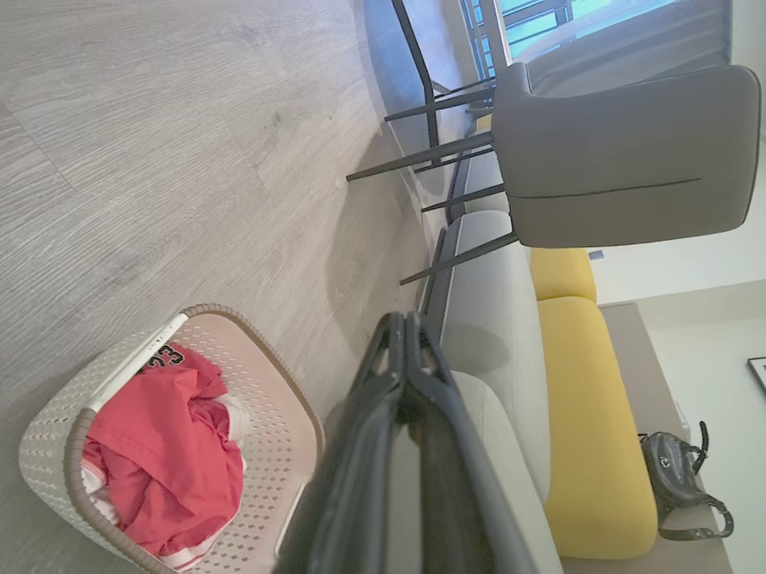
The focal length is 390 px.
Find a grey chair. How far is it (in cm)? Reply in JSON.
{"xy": [622, 151], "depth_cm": 86.4}
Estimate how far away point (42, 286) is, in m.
0.40
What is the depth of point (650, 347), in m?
2.22
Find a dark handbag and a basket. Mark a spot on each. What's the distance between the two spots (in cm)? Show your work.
Dark handbag: pixel (676, 474), depth ~ 152.1 cm
Basket: pixel (48, 447), depth ~ 30.5 cm
Gap in the image plane ~ 152.8 cm
Depth gap = 152.1 - 30.5 = 121.6 cm
Distance = sqrt(gap in the image plane**2 + depth gap**2) = sqrt(152.8**2 + 121.6**2) = 195.3 cm
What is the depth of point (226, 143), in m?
0.69
